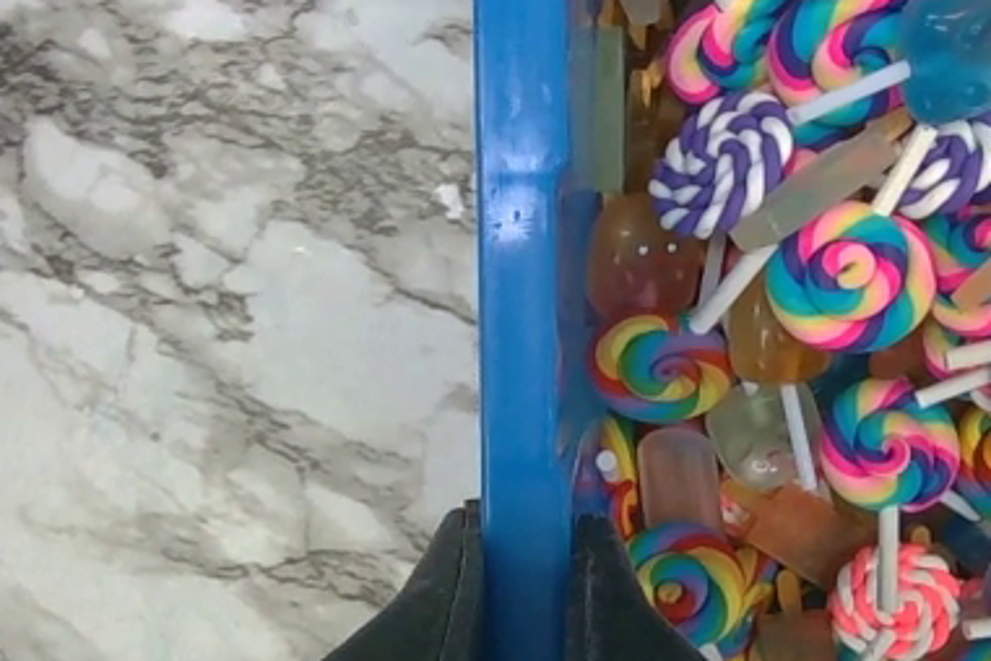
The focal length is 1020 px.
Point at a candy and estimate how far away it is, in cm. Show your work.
Location: (914, 295)
Edge pixels: (786, 329), (924, 236)
Size in pixels = sqrt((924 - 786)^2 + (329 - 236)^2) = 166 px
Real size ≈ 2.6 cm
Distance from the camera = focal length * real size / size in pixels = 1020 * 2.6 / 166 = 16.0 cm
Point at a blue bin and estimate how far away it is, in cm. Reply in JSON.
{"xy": [518, 165], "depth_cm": 11.9}
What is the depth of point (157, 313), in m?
0.237
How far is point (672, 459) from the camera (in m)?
0.188
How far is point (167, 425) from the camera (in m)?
0.240
